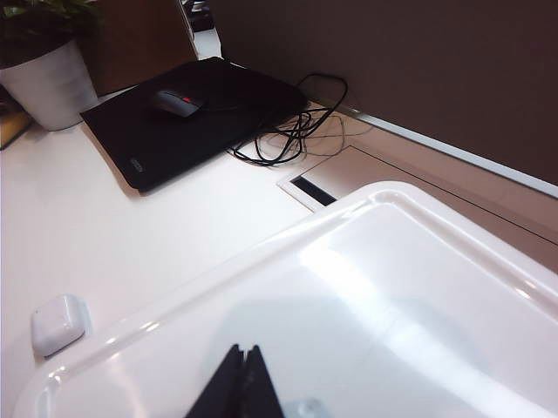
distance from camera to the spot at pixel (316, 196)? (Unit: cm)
Depth: 39.6 cm.
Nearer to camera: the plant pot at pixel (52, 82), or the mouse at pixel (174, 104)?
The mouse.
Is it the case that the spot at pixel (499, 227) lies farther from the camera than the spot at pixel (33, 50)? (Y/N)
N
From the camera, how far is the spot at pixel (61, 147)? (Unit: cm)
Estimated at 62.2 cm.
